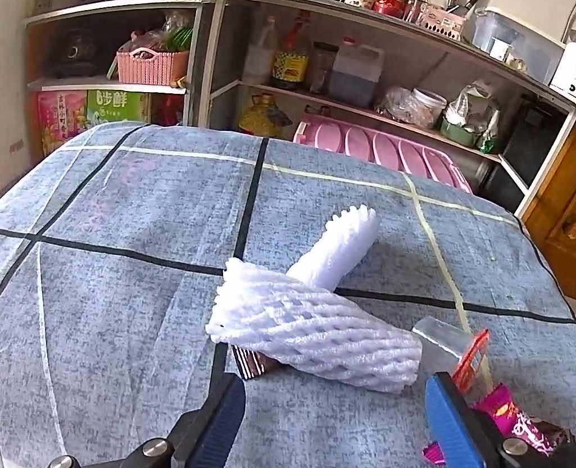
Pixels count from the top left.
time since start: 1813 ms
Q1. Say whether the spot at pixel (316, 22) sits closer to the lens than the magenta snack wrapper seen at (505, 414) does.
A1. No.

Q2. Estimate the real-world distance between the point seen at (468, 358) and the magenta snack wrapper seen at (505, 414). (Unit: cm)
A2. 3.8 cm.

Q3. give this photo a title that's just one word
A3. clutter

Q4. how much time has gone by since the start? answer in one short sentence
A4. it's been 1813 ms since the start.

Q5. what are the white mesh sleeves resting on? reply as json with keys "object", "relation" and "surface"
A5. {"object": "white mesh sleeves", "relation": "on", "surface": "blue checked cloth"}

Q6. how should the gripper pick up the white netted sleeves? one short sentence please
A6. squeeze them gently, since the soft netting looks easy to squash.

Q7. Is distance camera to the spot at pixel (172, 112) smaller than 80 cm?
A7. No.

